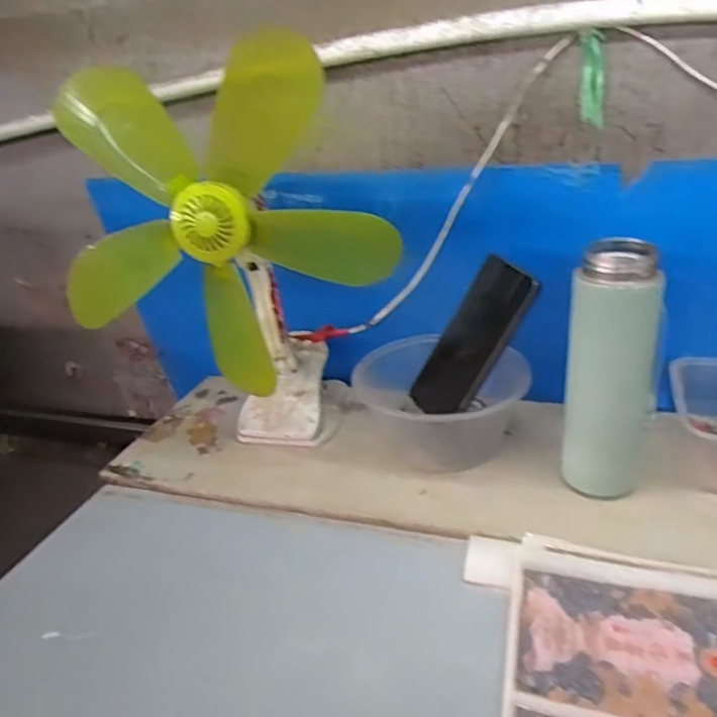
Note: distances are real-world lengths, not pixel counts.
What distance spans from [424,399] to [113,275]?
316mm

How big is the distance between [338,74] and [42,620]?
546 mm

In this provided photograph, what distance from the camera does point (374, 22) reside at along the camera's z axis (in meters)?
0.54

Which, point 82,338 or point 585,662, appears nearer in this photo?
point 585,662

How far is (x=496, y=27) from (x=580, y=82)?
83mm

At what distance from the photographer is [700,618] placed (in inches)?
15.90

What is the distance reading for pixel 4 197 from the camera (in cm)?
79.0

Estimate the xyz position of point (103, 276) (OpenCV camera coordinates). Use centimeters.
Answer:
(-23.4, -7.5, 55.3)

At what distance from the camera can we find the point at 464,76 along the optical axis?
0.54 metres

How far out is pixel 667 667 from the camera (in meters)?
0.38

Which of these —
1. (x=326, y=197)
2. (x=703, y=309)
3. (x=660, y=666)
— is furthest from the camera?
(x=326, y=197)

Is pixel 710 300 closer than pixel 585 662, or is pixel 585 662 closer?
pixel 585 662

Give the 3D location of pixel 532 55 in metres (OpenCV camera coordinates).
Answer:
(0.148, -0.258, 0.514)

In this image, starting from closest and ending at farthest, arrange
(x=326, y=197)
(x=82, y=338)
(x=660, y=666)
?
1. (x=660, y=666)
2. (x=326, y=197)
3. (x=82, y=338)

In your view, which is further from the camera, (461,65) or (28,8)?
(28,8)

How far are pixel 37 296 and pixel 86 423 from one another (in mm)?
227

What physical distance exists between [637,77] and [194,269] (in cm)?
40.8

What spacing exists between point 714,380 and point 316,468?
390 mm

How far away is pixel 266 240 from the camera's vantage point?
53.0 centimetres

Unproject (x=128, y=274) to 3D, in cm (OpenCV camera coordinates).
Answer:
(-21.6, -7.9, 56.7)

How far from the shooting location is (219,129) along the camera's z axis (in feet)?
1.56

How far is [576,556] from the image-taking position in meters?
0.45

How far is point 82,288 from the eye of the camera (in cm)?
54.6
